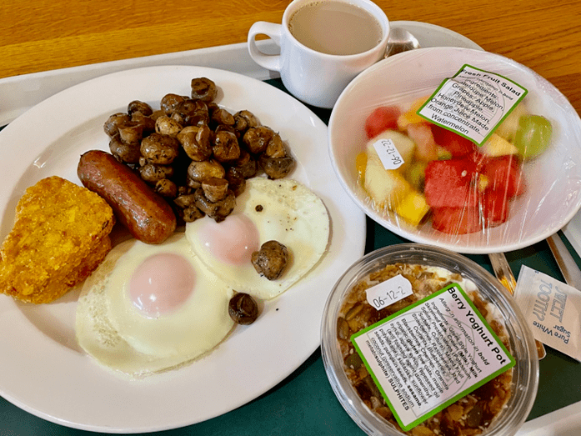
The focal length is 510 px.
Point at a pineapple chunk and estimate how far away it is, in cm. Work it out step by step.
Position in the image: (384, 184)
Opposite edges: (368, 156), (397, 204)
Apparent size = sqrt((397 - 368)^2 + (204 - 156)^2) = 56 px
True size: about 3.5 cm
Depth = focal length * true size / apparent size = 510 * 3.5 / 56 = 31.9 cm
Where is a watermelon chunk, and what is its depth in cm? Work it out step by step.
Position in the image: (451, 182)
Opposite edges: (423, 191), (477, 175)
Apparent size = sqrt((477 - 423)^2 + (191 - 175)^2) = 56 px
True size: about 3.4 cm
Depth = focal length * true size / apparent size = 510 * 3.4 / 56 = 31.0 cm
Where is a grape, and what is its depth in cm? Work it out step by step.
Position in the image: (533, 136)
Opposite edges: (524, 157), (540, 116)
Apparent size = sqrt((540 - 524)^2 + (157 - 116)^2) = 44 px
True size: about 2.9 cm
Depth = focal length * true size / apparent size = 510 * 2.9 / 44 = 33.6 cm
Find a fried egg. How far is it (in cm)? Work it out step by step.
Position in the image: (151, 308)
Opposite edges: (76, 324), (231, 291)
Apparent size = sqrt((231 - 76)^2 + (324 - 291)^2) = 158 px
True size: about 9.7 cm
Depth = focal length * true size / apparent size = 510 * 9.7 / 158 = 31.3 cm
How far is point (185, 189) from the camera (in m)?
0.345
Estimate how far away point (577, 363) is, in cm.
30.8
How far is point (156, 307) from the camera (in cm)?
31.5
